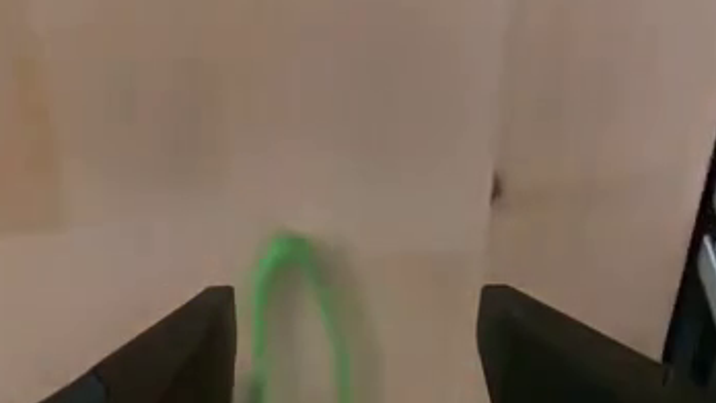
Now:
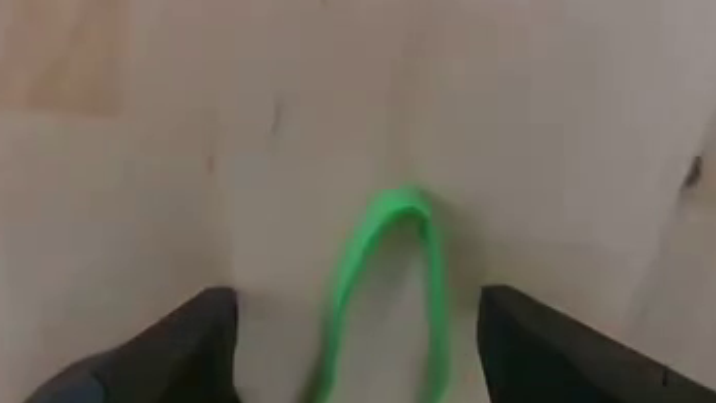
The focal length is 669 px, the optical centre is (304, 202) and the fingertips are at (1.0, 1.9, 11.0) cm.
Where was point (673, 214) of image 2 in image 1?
[490, 220]
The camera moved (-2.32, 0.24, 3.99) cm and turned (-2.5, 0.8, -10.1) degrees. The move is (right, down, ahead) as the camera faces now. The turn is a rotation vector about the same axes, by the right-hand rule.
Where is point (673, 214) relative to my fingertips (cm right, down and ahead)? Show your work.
Same point in image 1: (490, 220)
Lens distortion: small
Without the rotation = (490, 220) rotated by (2.5, -0.8, 10.1) degrees = (476, 222)
Parallax in x = 476 - 673 = -197 px
Pixels from centre = 476 - 304 = 172 px
Depth = (focal length * move right - pixels from centre * move ahead) / parallax = (669 * (-2.32) - 172 * 3.99) / (-197) = (-1552.08 - 686.28) / (-197) = -2238.36 / (-197) = 11.4 cm
Right of the camera = (x - centre x) * depth / focal length = (673 - 304) * 11.4 / 669 = 6.3 cm
Down from the camera = (y - centre y) * depth / focal length = (214 - 202) * 11.4 / 669 = 0.2 cm
From the fingertips = (right, down, depth) - fingertips = (6.3, 0.2, 11.4) - (1.0, 1.9, 11.0) = (5.3, -1.7, 0.4) cm
If I closed now, would that point be between the fingertips? no
